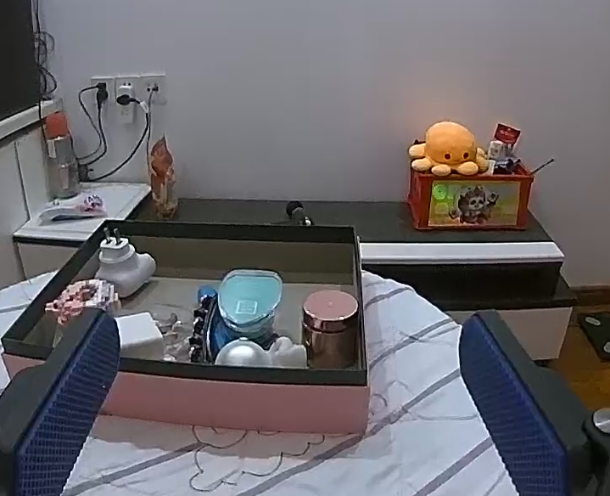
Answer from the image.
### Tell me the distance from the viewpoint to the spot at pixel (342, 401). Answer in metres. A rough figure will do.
About 0.3 meters.

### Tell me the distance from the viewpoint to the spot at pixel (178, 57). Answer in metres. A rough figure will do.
About 1.4 meters.

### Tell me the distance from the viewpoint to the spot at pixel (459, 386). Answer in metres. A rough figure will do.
About 0.4 meters.

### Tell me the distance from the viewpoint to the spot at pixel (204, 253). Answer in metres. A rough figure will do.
About 0.6 meters.

